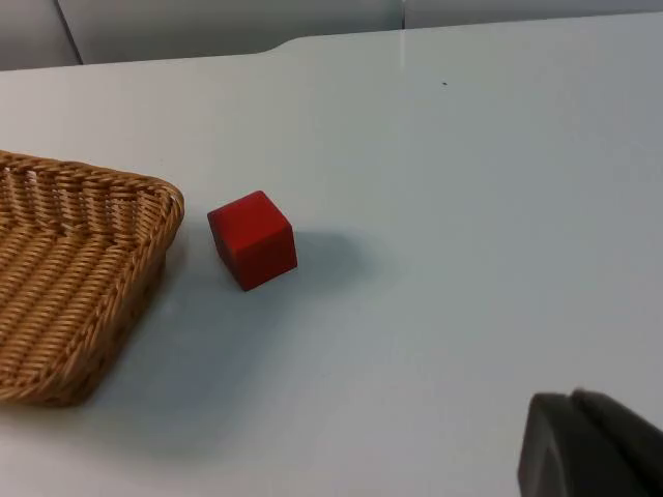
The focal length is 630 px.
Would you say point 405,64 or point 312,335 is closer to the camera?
point 312,335

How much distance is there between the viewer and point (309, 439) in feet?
1.365

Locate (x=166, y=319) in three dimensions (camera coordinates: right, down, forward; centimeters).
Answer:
(-12.7, 4.1, 49.0)

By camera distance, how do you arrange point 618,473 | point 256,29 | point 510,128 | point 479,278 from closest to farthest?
point 618,473
point 479,278
point 510,128
point 256,29

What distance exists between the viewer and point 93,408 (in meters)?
0.442

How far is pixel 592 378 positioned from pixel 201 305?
0.951 ft

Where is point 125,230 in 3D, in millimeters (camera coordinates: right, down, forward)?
(-165, -29, 513)

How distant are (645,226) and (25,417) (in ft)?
1.629

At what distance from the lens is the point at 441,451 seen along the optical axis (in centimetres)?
40.5

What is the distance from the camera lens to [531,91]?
2.158 feet

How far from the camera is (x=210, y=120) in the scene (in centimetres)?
66.1

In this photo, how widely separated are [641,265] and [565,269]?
0.058 metres

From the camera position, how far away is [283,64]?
2.371 ft

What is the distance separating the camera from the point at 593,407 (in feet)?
0.363

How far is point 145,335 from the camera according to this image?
1.576 feet

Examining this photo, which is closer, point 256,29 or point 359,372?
point 359,372

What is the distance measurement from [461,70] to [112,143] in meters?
0.377
